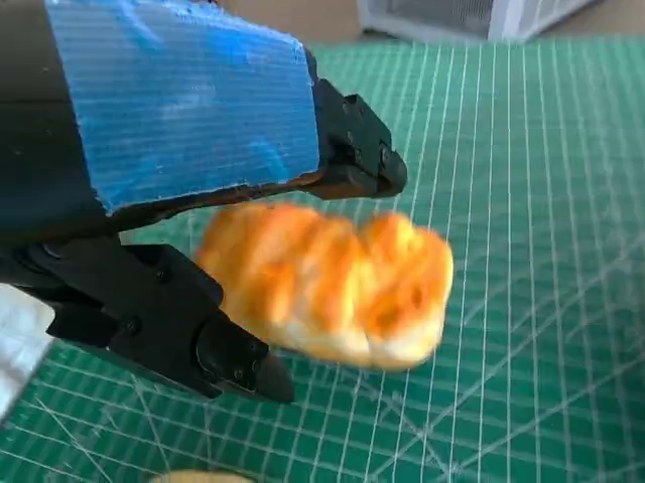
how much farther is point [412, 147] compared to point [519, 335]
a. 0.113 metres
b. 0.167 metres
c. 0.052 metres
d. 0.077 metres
d. 0.077 metres
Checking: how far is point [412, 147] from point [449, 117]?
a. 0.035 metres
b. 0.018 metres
a. 0.035 metres
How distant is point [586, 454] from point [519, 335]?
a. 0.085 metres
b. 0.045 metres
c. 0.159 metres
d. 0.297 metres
b. 0.045 metres
